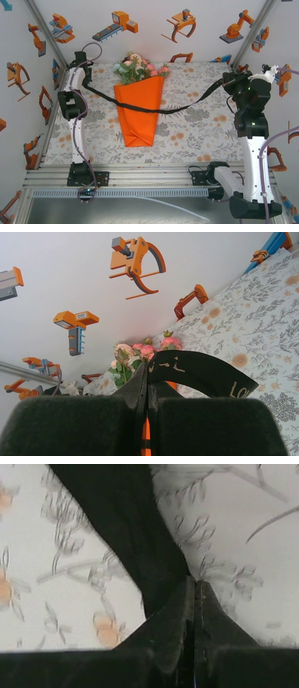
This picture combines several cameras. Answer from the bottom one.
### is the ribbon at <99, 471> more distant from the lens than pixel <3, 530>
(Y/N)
N

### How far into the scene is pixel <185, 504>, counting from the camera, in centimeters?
14.5 cm

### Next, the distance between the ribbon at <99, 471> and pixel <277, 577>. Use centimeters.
8.2 cm

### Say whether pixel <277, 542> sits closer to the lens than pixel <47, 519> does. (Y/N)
Y

